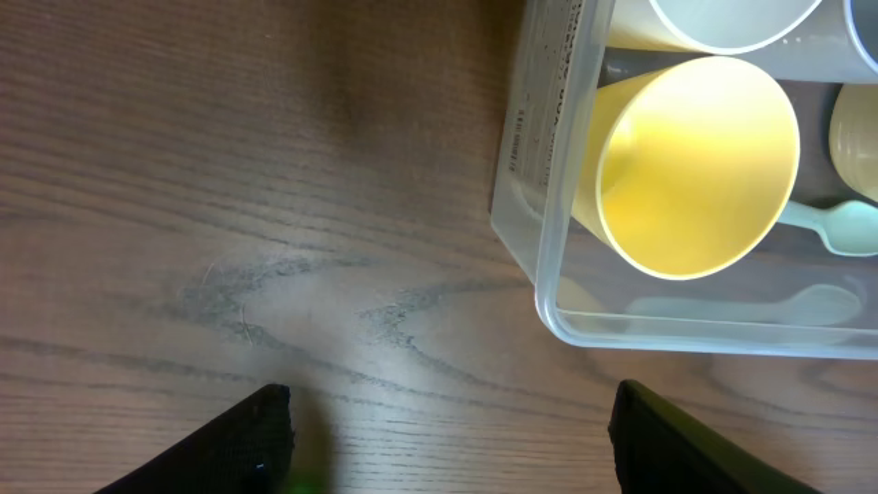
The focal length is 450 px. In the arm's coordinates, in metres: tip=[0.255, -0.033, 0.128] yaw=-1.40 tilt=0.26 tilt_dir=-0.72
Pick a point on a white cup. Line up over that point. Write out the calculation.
White cup: at (715, 26)
Going straight down, the gripper lands at: (385, 233)
Gap right in the image: about 0.099 m
Gap up in the image: about 0.087 m
Image right, in the arm's axes = (cos(yaw), sin(yaw)) = (cos(-1.40), sin(-1.40)) = (0.170, -0.985)
Image up, in the arm's axes = (-sin(yaw), cos(yaw)) = (0.985, 0.170)
Move = gap right * image right + gap up * image up = 0.099 * (0.170, -0.985) + 0.087 * (0.985, 0.170) = (0.103, -0.083) m
Goal = tip + move = (0.255, -0.033) + (0.103, -0.083) = (0.358, -0.116) m
Distance to move = sqrt(0.103^2 + (-0.083)^2) = 0.132 m
Lined up before moving (within 0.02 m)? 0.132 >= 0.02, so no
